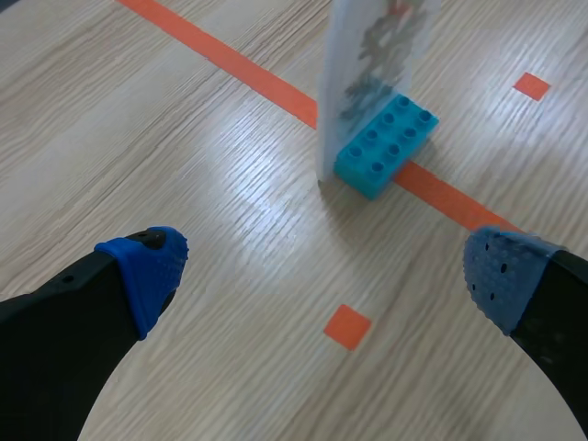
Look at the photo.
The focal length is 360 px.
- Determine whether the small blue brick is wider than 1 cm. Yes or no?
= Yes.
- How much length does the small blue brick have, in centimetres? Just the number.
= 6.5
